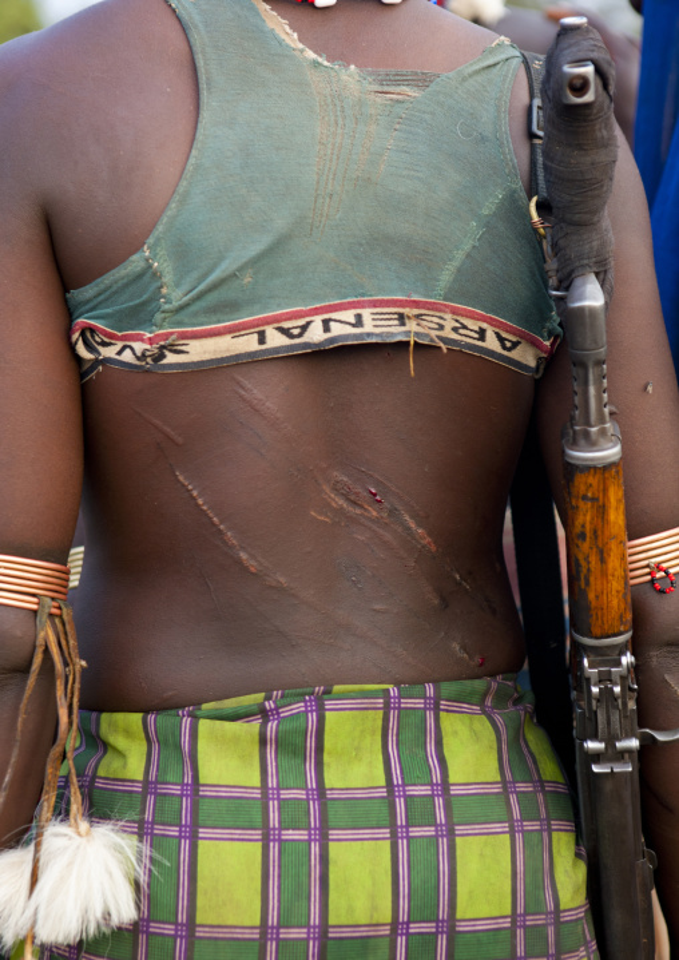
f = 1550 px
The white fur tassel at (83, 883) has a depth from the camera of 97.7cm.
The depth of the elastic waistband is 102.1cm.
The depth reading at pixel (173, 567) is 105.0cm.
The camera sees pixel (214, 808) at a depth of 101.1cm.
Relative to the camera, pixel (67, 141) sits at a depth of 99.3cm.
